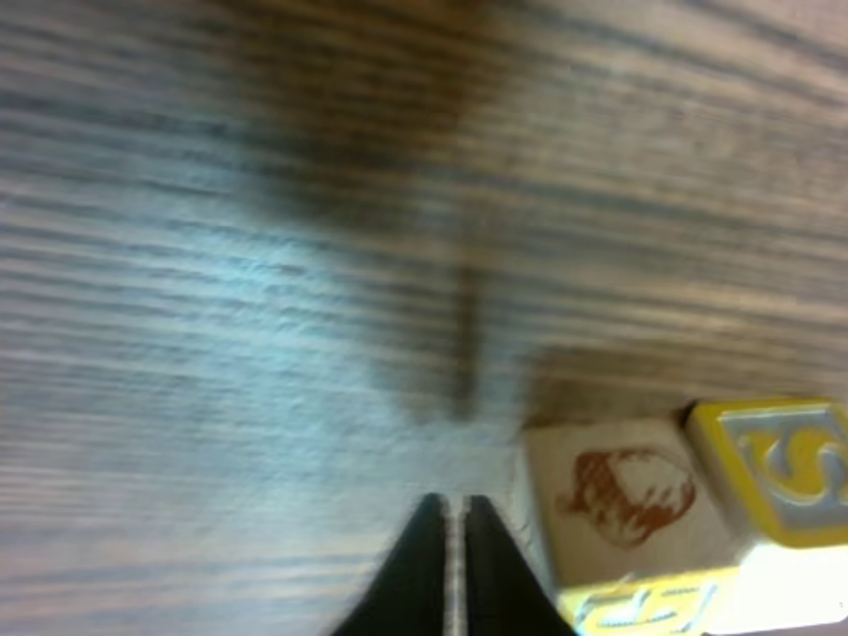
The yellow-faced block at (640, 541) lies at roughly 0.090 meters from the camera.
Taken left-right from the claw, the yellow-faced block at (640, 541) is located 0.030 meters to the right.
